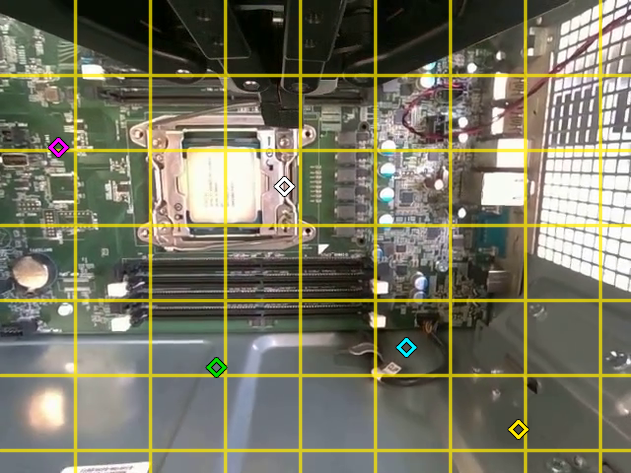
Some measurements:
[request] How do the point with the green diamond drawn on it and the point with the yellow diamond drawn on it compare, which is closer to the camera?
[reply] point with the yellow diamond drawn on it
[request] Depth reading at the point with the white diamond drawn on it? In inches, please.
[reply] 8.6
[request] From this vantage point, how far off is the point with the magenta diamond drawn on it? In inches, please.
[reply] 8.5
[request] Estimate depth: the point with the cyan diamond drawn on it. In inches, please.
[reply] 8.8
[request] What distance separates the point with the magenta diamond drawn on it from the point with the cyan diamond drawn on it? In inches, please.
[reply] 8.9
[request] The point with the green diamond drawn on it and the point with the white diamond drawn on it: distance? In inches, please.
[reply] 4.1
